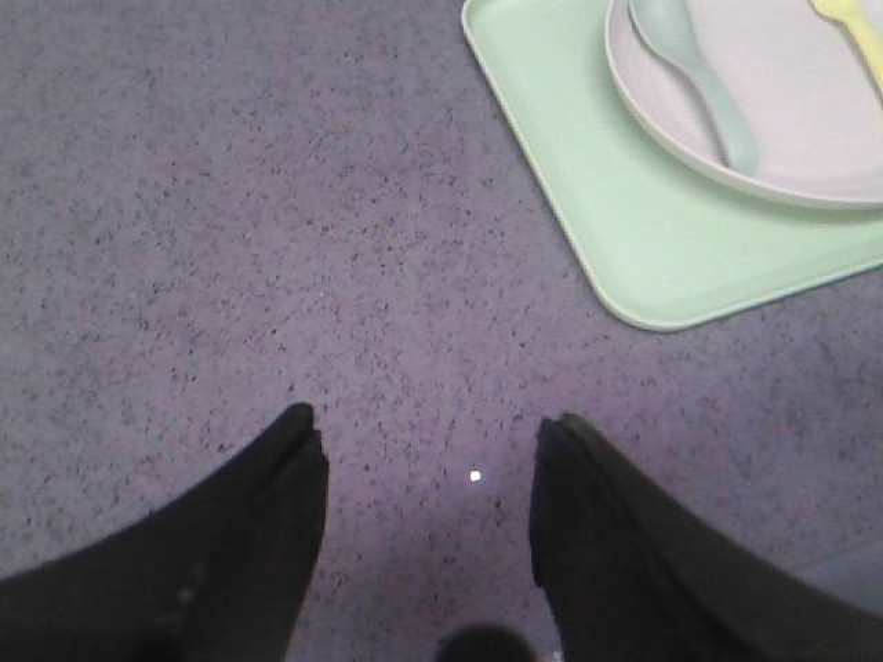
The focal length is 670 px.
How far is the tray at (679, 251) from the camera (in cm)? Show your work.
True span ≈ 22.2 cm
Edges: (476, 56), (791, 294)
Span in the image = √((791 - 476)² + (294 - 56)²) = 395 px
Depth = focal length · true span / span in the image = 670 · 22.2 / 395 = 37.7 cm
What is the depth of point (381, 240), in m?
0.36
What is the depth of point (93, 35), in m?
0.45
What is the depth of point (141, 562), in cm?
7.0
